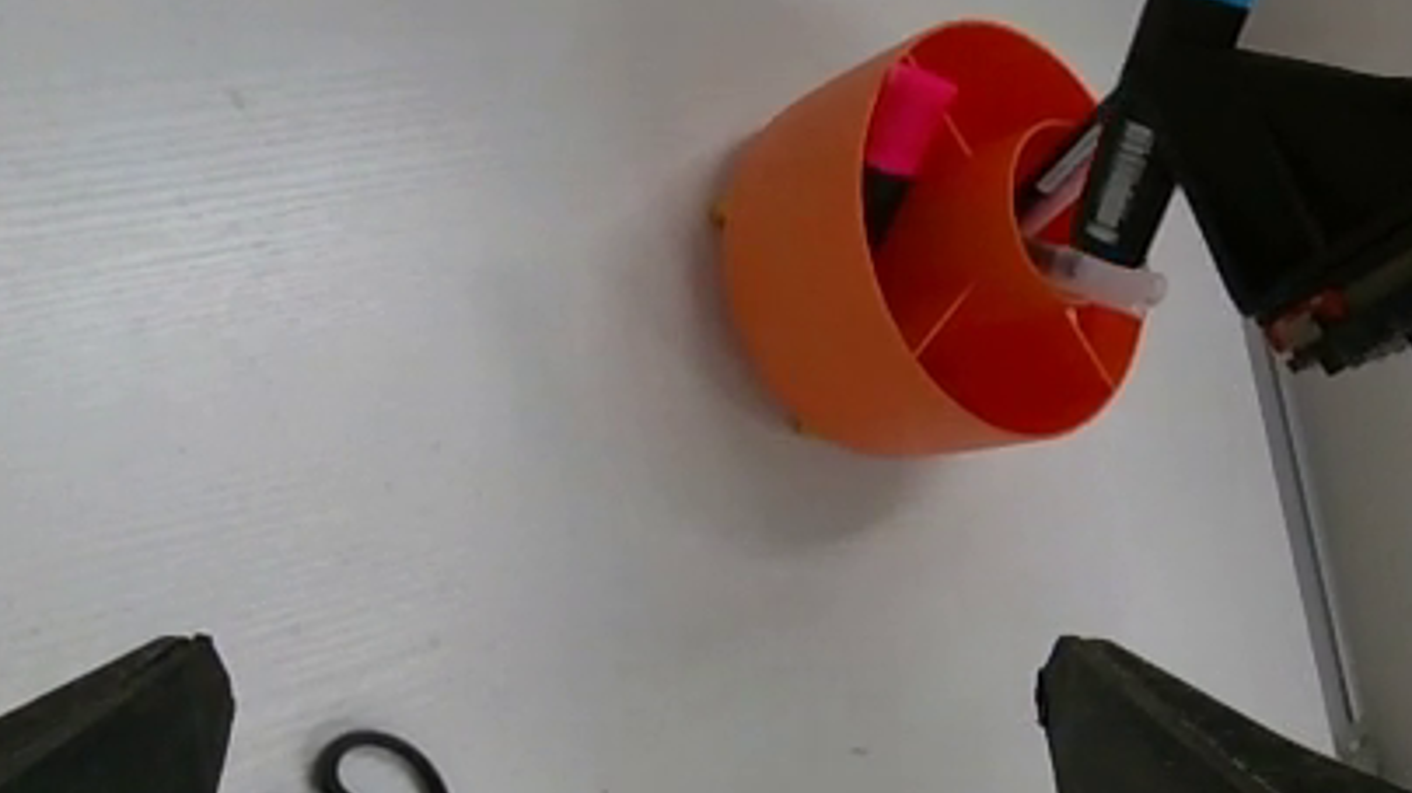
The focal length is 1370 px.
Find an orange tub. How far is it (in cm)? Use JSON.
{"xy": [868, 340], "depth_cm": 45.0}
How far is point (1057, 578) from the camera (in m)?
0.619
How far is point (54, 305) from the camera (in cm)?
38.2
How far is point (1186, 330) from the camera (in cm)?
69.3
